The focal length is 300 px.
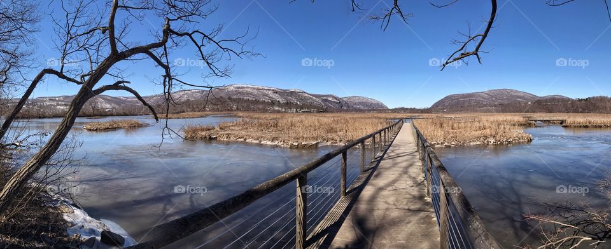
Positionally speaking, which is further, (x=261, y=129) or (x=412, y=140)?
(x=261, y=129)

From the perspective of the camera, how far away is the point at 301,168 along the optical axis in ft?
10.3

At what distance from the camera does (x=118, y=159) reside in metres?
14.5

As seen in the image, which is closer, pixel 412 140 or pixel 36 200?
pixel 36 200

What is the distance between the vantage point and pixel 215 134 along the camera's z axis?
24625 millimetres

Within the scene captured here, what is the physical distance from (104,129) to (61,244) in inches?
1379

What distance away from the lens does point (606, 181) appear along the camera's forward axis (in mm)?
7758

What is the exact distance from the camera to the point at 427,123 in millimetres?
29297

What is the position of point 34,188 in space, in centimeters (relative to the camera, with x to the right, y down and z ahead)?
(-442, 104, 489)

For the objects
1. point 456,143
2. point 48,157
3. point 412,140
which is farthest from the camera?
point 456,143

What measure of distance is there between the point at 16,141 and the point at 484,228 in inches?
330

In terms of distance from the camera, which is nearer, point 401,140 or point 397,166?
point 397,166

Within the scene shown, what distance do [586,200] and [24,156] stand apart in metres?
19.7

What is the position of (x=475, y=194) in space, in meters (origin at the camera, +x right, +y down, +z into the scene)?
(4.68, 1.92, 8.26)

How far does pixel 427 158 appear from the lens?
5699 millimetres

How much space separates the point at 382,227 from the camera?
3904 mm

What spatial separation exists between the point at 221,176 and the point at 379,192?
6863mm

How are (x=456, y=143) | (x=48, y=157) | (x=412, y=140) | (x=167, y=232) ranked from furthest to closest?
(x=456, y=143) → (x=412, y=140) → (x=48, y=157) → (x=167, y=232)

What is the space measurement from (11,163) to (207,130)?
835 inches

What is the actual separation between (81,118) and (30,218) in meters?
86.9

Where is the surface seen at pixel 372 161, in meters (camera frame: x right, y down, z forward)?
(2.01, 1.12, 9.01)

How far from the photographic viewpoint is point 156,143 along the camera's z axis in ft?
63.5

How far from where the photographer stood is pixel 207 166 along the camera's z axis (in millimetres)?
12672
